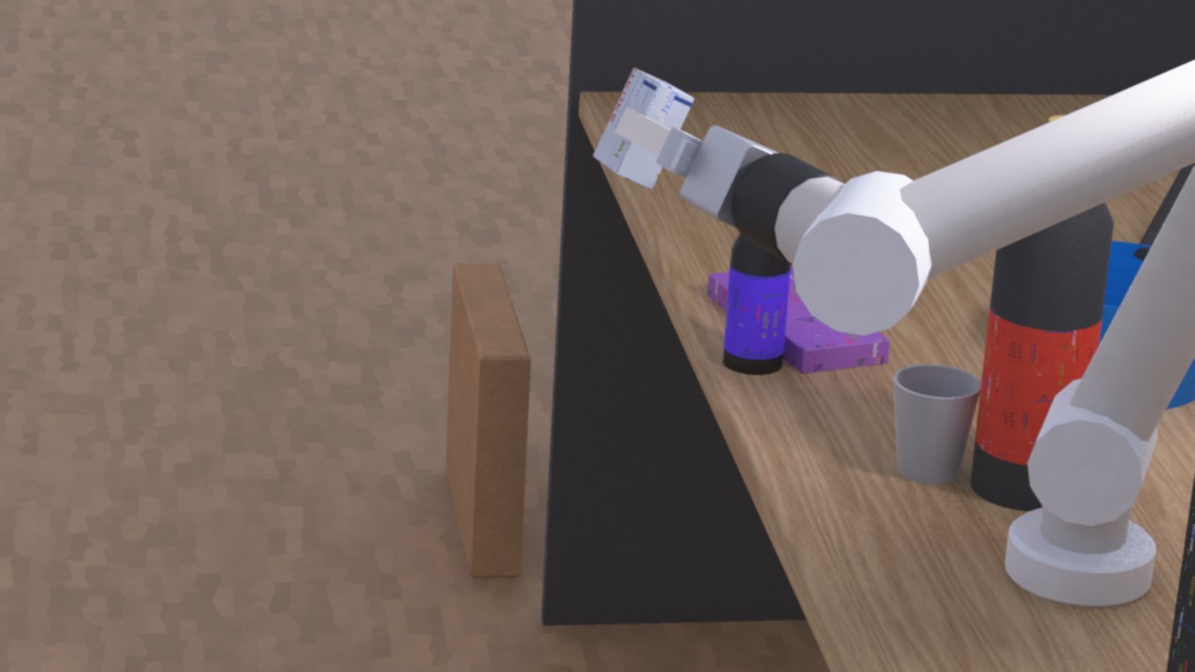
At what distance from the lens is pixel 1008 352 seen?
2302mm

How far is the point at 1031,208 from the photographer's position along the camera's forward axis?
1958 mm

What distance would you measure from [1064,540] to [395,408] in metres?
2.042

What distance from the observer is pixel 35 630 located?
347.9cm

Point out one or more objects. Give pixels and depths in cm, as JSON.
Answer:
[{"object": "bottle", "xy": [1036, 344], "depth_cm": 228.7}, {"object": "cup", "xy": [933, 420], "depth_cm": 235.0}]

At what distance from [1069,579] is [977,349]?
1.650 ft

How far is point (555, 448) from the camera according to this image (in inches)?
136.60

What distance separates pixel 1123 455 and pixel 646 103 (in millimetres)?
434

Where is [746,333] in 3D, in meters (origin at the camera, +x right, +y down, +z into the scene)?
(0.129, -0.002, 2.557)

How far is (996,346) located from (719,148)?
360mm

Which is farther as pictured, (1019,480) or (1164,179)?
(1164,179)

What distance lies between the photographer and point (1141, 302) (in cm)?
212.1

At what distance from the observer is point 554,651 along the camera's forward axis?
350.0cm

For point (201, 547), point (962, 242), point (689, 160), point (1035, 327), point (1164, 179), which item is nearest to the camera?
point (962, 242)

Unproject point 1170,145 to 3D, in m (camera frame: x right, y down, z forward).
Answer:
(0.386, -0.129, 1.988)

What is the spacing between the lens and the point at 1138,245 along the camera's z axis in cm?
265.2

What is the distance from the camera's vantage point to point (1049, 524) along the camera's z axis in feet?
7.233

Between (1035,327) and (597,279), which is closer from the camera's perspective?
(1035,327)
